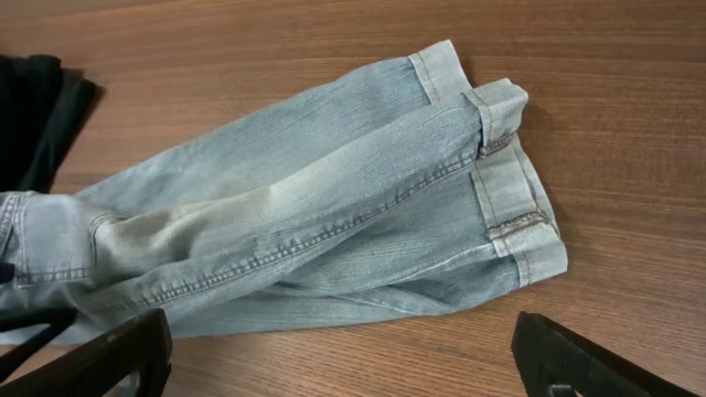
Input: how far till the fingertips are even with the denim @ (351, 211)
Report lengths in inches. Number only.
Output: 6.0
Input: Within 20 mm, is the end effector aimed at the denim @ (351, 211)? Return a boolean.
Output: false
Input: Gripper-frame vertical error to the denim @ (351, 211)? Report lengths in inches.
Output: 1.6 down
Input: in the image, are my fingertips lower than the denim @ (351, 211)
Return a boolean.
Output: true
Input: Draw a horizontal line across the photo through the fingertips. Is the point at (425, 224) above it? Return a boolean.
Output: true
